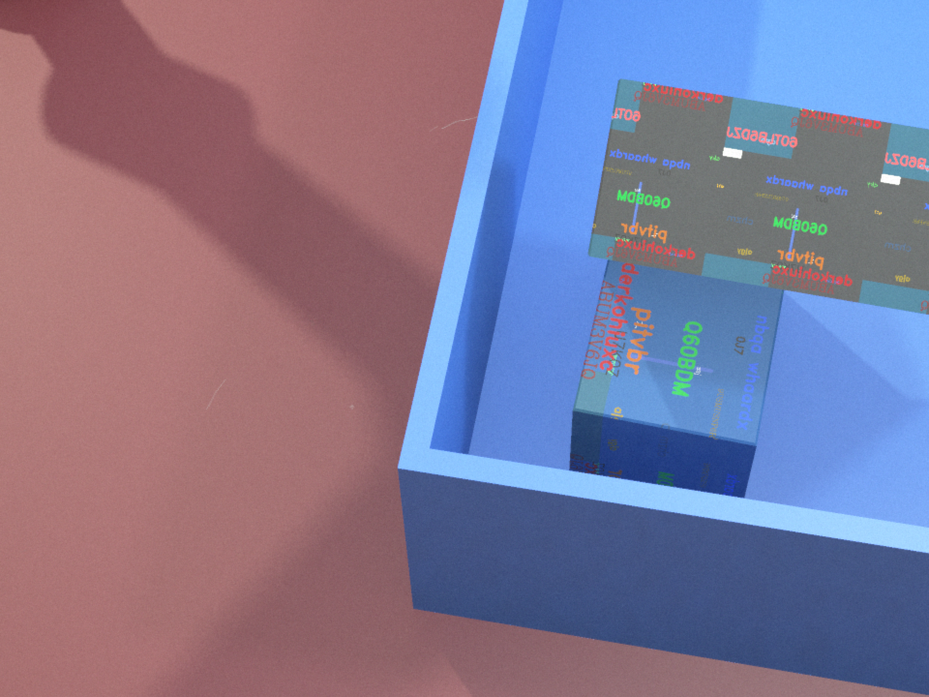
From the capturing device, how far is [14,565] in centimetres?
76.1

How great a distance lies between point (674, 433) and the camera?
2.279ft

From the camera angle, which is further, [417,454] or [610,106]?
[610,106]

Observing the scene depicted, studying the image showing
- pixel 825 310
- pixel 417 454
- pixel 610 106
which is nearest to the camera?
pixel 417 454

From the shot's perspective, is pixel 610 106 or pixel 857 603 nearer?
pixel 857 603

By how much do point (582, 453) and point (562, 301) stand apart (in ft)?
0.35

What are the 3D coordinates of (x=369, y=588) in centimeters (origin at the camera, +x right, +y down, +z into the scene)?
(-3.7, 9.3, 75.3)

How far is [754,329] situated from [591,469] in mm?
81

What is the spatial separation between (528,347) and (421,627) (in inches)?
5.09

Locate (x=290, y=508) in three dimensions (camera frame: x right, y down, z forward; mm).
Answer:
(-69, 63, 771)

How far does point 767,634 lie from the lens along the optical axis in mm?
706

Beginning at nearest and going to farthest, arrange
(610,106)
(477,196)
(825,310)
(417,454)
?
(417,454), (477,196), (825,310), (610,106)

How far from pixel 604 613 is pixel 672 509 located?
9.5cm

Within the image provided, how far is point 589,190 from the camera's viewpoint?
33.13 inches

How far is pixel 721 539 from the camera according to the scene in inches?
25.43

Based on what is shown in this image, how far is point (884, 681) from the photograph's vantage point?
723 mm

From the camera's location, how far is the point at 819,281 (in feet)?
2.15

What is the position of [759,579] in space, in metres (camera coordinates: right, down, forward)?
(0.101, 0.079, 0.667)

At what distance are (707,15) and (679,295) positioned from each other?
217 millimetres

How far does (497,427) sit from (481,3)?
22.3 cm

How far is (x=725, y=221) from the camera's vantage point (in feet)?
2.16

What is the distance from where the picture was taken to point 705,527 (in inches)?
25.19
